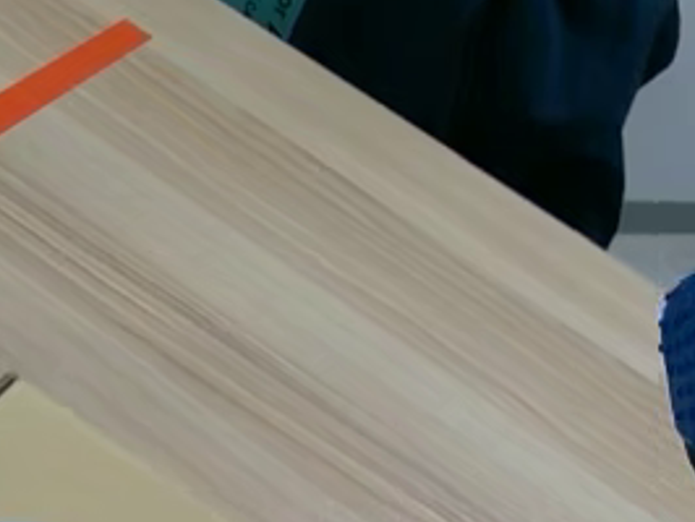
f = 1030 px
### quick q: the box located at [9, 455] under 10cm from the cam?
No

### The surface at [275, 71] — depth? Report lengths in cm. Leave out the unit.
58.2

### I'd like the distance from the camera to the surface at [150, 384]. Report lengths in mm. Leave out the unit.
418

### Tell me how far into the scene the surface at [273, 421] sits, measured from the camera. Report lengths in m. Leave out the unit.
0.428

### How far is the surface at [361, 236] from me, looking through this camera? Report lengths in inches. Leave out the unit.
20.4

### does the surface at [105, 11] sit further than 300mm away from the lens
Yes

